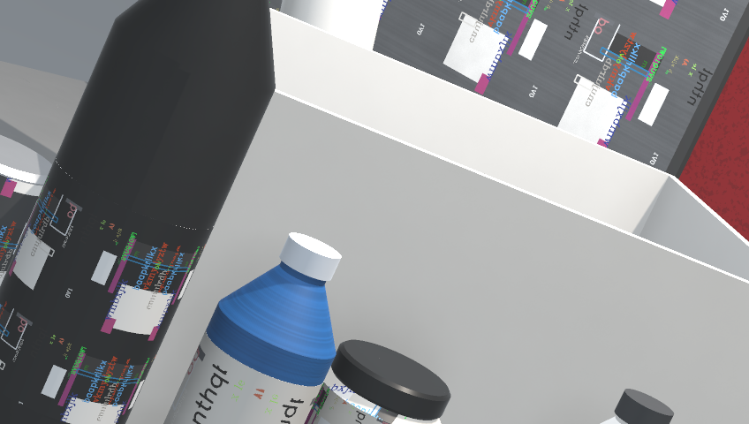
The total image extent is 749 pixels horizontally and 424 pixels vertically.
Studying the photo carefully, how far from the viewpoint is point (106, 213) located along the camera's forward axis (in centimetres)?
109.6

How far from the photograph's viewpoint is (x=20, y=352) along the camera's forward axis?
3.657 ft

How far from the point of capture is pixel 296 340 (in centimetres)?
114.5

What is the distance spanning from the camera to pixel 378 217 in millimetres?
1227

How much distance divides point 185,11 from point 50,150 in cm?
74.4

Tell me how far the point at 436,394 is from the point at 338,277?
0.094m

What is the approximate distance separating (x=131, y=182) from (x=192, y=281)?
0.452 ft

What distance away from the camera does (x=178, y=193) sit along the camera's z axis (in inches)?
43.23

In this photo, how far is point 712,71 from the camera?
1.713 meters

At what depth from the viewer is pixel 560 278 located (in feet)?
4.128

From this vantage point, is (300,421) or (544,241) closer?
(300,421)

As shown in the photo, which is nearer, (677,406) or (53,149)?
(677,406)

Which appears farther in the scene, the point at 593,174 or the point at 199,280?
the point at 593,174

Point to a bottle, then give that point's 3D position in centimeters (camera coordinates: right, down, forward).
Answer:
(265, 345), at (-5.6, 6.9, 114.1)

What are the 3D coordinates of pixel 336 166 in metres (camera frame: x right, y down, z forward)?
(-0.021, -0.025, 1.214)

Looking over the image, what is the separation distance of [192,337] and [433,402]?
0.144 m

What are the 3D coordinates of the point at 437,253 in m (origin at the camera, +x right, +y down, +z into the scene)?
(0.035, 0.023, 1.240)

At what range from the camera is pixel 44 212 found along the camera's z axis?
111.5 cm
